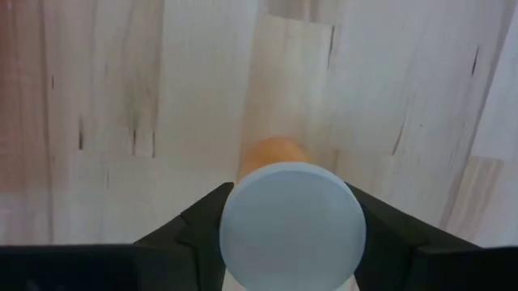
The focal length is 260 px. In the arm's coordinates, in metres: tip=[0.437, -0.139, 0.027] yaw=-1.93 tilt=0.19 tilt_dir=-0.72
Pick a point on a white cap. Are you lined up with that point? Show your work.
White cap: pixel (236, 222)
Spot straight below the gripper: (284, 191)
Error right in the picture ~ -0.018 m
Error up in the picture ~ 0.003 m
Picture right, in the arm's axes = (cos(yaw), sin(yaw)) = (cos(-1.93), sin(-1.93)) = (-0.352, -0.936)
Picture up, in the arm's axes = (-sin(yaw), cos(yaw)) = (0.936, -0.352)
Move = error right * picture right + error up * picture up = -0.018 * (-0.352, -0.936) + 0.003 * (0.936, -0.352) = (0.009, 0.016) m
Goal = tip + move = (0.437, -0.139) + (0.009, 0.016) = (0.446, -0.123) m
Length of the move = sqrt(0.009**2 + 0.016**2) = 0.018 m
Lined up (within 0.02 m)? 0.018 < 0.02, so yes
